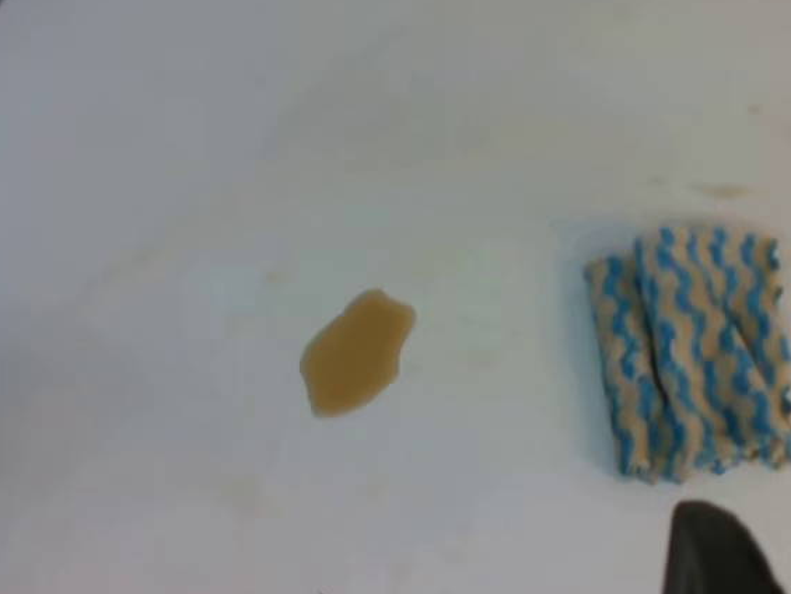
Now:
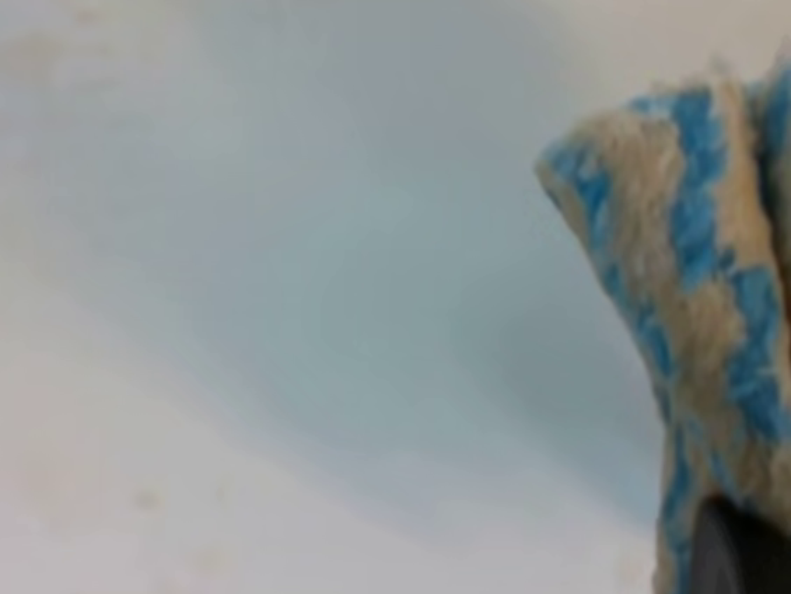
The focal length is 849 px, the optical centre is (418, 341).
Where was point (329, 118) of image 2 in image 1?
[522, 306]
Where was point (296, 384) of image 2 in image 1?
[508, 440]
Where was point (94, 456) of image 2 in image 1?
[399, 482]
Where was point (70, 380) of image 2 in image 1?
[387, 443]
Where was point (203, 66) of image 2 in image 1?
[457, 286]
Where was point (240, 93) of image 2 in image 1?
[475, 297]
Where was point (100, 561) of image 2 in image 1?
[402, 539]
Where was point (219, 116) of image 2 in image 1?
[465, 309]
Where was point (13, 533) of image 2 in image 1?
[354, 526]
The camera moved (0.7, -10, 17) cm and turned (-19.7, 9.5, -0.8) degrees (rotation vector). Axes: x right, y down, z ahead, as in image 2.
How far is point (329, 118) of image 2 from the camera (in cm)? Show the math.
Same point in image 1: (522, 306)
Lens distortion: small
Without the rotation = (522, 306) rotated by (19.7, -9.5, 0.8) degrees = (384, -2)
Disparity in y = -2 - 118 = -120 px
Pixels from centre = -2 - 341 = -343 px
Depth = (focal length * move down - pixels from centre * move ahead) / disparity = (849 * (-10) - (-343) * 17) / (-120) = (-8490 - (-5831)) / (-120) = -2659 / (-120) = 22.2 cm
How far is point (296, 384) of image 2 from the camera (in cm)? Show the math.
Same point in image 1: (508, 440)
Lens distortion: small
Without the rotation = (508, 440) rotated by (19.7, -9.5, 0.8) degrees = (366, 144)
Disparity in y = 144 - 384 = -240 px
Pixels from centre = 144 - 341 = -197 px
Depth = (focal length * move down - pixels from centre * move ahead) / disparity = (849 * (-10) - (-197) * 17) / (-240) = (-8490 - (-3349)) / (-240) = -5141 / (-240) = 21.4 cm
